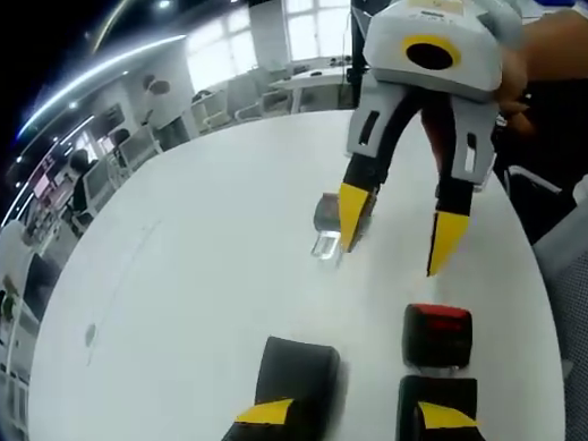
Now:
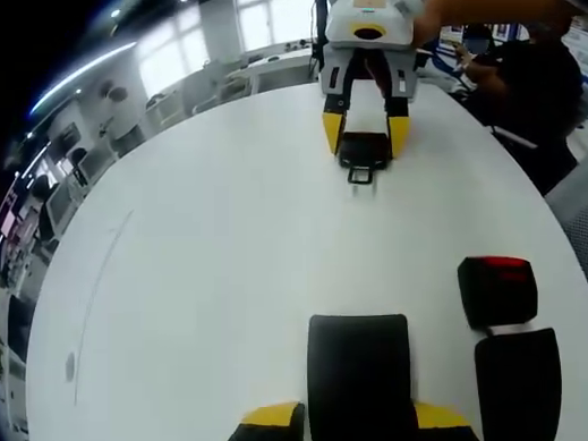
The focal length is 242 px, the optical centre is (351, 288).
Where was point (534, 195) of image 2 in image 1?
[522, 246]
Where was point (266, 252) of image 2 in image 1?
[261, 272]
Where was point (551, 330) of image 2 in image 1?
[474, 380]
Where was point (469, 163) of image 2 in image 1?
hidden
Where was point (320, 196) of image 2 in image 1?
[314, 231]
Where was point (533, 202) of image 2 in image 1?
[519, 253]
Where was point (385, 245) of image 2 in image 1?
[353, 281]
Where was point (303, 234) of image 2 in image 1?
[291, 262]
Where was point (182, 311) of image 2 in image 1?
[191, 305]
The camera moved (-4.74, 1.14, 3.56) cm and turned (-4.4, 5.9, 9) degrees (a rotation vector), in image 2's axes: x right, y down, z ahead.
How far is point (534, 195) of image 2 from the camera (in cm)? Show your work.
Match in image 1: (522, 246)
Lens distortion: too large to triangulate
Depth ~ 21.2 cm
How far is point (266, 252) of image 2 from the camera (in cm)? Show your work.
Match in image 1: (261, 272)
Lens distortion: small
Without the rotation = (261, 272) rotated by (4.4, -5.9, -9) degrees = (228, 269)
Parallax in x = 228 - 266 = -38 px
Pixels from centre = 228 - 351 = -123 px
Depth = (focal length * move right - pixels from centre * move ahead) / parallax = (242 * (-4.74) - (-123) * 3.56) / (-38) = (-1147.08 - (-437.88)) / (-38) = -709.2 / (-38) = 18.7 cm
